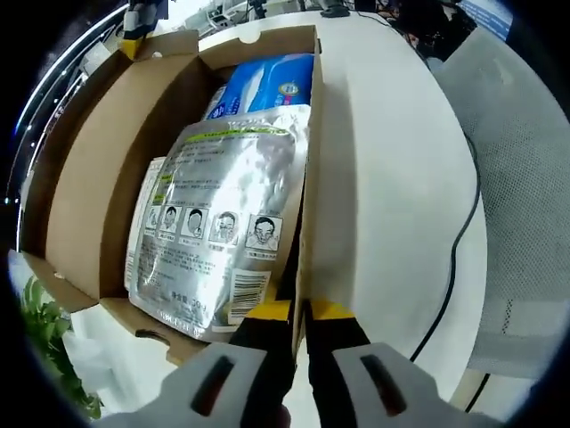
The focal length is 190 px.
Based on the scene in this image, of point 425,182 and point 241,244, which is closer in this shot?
point 241,244

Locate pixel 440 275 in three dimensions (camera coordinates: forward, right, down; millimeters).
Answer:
(122, 126, 50)

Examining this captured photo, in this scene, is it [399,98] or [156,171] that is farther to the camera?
[399,98]

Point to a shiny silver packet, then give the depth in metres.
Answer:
(223,223), 0.096 metres

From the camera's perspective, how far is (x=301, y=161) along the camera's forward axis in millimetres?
104

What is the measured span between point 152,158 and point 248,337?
166 millimetres

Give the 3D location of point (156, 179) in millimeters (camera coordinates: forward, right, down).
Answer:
(116, -110, -30)

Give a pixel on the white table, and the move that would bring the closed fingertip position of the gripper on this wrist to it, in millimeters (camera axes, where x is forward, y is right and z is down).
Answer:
(392,196), offset (24, 87, -68)

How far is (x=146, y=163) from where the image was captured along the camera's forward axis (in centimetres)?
12.3

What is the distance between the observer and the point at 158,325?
0.082m

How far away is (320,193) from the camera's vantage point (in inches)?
6.33

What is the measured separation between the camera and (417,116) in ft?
0.539

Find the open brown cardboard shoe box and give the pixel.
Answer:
[85,169]

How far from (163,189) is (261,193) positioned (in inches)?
3.07

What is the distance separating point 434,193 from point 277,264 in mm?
154

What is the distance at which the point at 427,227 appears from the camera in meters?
0.135

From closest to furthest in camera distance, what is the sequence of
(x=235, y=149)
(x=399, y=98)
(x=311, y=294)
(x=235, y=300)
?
(x=235, y=300) < (x=235, y=149) < (x=311, y=294) < (x=399, y=98)

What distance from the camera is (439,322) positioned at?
0.110 meters

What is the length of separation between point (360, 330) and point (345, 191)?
11.5 cm

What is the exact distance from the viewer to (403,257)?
0.439 ft
